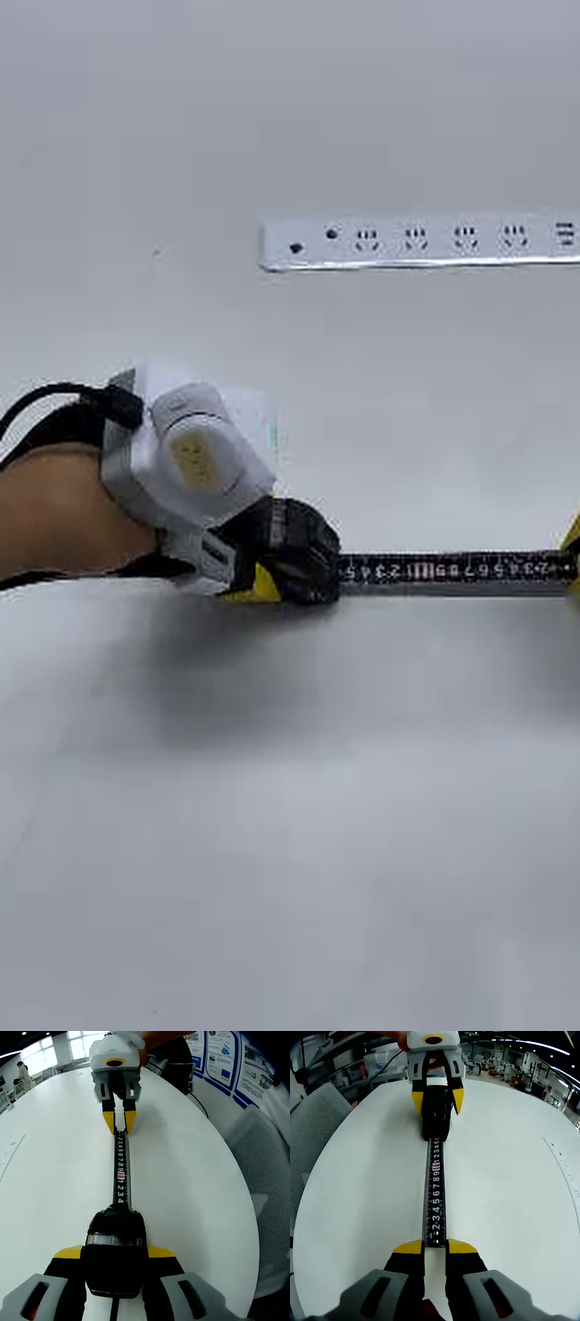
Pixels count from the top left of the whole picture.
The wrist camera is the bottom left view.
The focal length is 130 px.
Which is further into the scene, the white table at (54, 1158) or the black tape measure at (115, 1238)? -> The white table.
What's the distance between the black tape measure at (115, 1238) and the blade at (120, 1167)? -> Approximately 133 millimetres.
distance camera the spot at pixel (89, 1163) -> Approximately 204 millimetres.
